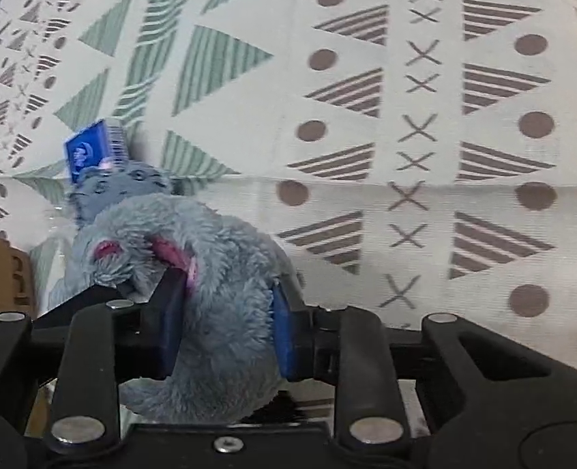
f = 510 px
- Work out how much farther the point at <316, 168> lies from the camera than the point at <350, 408> does. (in metres) Digits only.
= 0.199
- Which has the larger depth value, the point at <526, 308> or the point at <33, 91>?
= point at <33, 91>
- Quick one: depth of the point at <93, 401>? (in metres) Digits only.
= 0.064
